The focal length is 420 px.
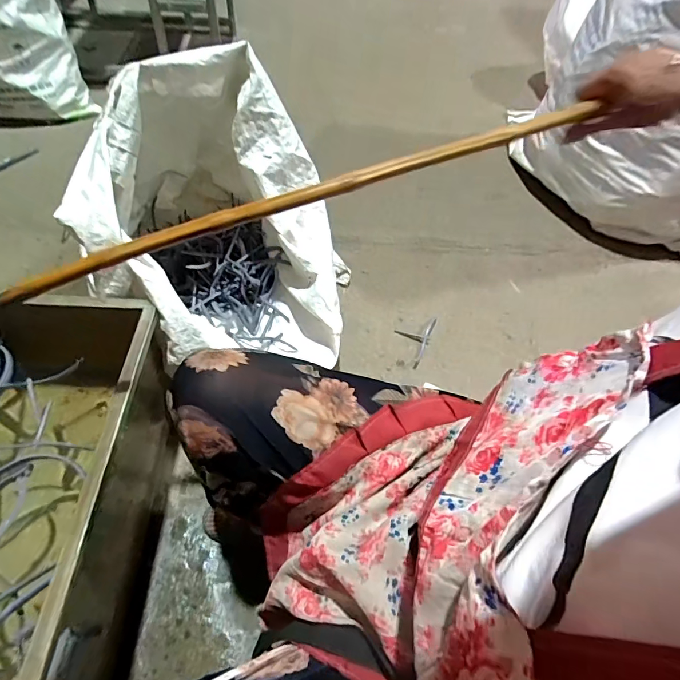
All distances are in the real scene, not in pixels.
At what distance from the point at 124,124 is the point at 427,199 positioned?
0.98 meters

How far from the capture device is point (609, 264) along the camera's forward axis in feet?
4.15

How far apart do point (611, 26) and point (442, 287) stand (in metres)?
0.72

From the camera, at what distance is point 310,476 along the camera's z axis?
1.252 ft

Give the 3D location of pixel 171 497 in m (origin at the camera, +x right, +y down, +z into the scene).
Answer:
(-0.309, 0.289, 0.745)

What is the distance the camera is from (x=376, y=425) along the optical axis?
401 millimetres

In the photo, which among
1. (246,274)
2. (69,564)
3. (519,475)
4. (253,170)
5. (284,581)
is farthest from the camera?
(246,274)

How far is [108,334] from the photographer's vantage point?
75.0 centimetres

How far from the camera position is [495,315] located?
3.633ft

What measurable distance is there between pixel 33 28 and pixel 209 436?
1675 millimetres

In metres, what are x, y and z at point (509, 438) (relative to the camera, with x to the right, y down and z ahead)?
(0.104, 0.061, 0.265)

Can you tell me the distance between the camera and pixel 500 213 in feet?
4.44

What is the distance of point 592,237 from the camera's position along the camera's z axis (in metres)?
1.31

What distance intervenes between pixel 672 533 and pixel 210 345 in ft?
2.14

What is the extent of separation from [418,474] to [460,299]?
81.5cm

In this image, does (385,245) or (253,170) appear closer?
(253,170)

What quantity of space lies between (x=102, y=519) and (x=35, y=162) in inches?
50.14

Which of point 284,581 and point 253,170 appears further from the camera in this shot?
point 253,170

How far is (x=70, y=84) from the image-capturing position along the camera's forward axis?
4.834 feet

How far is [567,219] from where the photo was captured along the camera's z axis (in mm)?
1333

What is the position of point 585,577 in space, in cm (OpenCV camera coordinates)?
(9.2, 9.0, 16.1)

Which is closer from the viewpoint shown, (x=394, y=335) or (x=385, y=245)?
(x=394, y=335)

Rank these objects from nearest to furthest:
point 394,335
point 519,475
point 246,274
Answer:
point 519,475, point 246,274, point 394,335
